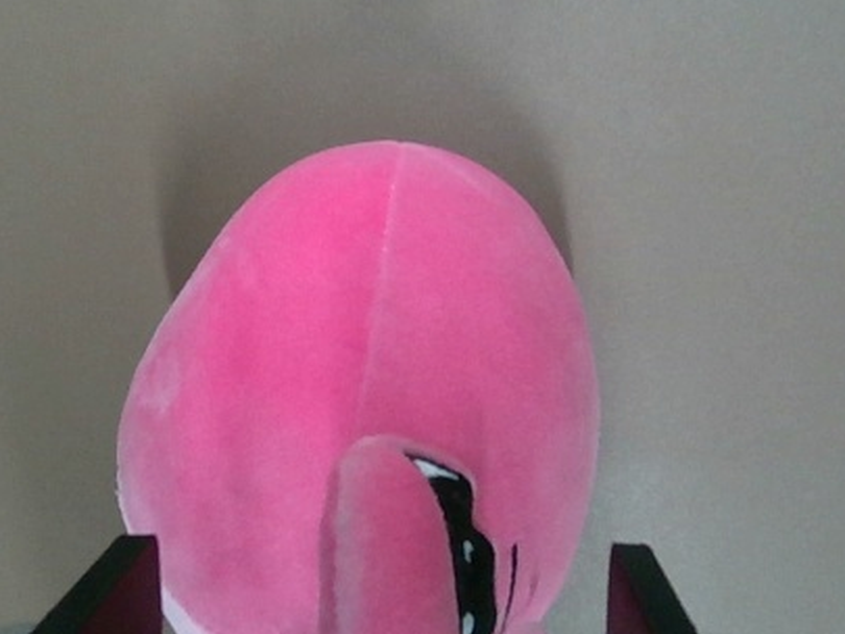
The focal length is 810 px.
the pink plush at <422, 489> relative offset (hand frame):
0.8 cm right, 2.6 cm up, 1.1 cm back
